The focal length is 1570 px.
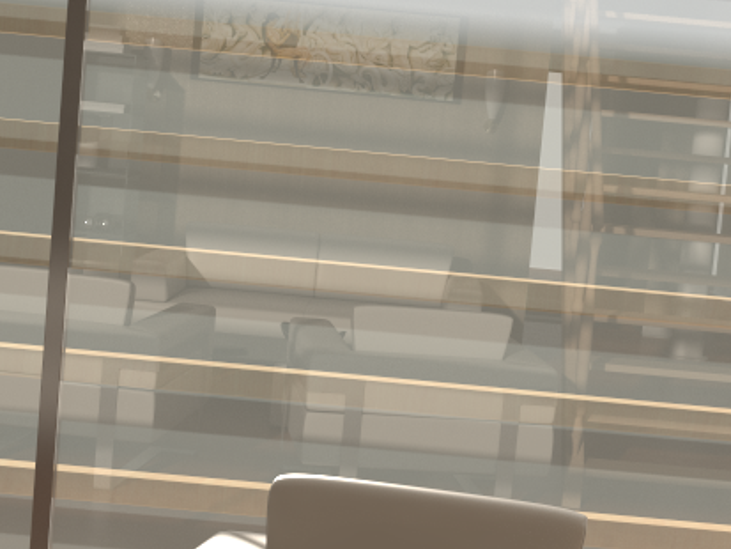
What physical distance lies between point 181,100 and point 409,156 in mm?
624

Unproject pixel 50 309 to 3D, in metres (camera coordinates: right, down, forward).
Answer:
(-0.84, 0.09, 4.26)

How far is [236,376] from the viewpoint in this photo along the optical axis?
425 centimetres

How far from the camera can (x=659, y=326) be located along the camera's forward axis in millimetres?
4186

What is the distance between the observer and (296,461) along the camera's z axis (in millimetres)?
4267

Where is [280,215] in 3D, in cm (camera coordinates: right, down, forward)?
(-23, -16, 421)

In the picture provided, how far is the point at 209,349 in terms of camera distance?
13.9ft

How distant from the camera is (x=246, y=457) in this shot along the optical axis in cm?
427

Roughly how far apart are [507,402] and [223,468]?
2.58 ft

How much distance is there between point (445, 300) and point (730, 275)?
766 mm

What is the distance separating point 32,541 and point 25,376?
1.47 ft

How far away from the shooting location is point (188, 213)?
422 cm

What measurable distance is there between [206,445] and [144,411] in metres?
0.19

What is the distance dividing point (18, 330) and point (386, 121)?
115 cm

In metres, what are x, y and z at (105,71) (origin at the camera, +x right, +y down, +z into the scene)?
(-0.69, -0.54, 4.19)

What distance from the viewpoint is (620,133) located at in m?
4.14

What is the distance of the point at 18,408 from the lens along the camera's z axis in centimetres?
431

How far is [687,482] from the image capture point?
4.23 metres
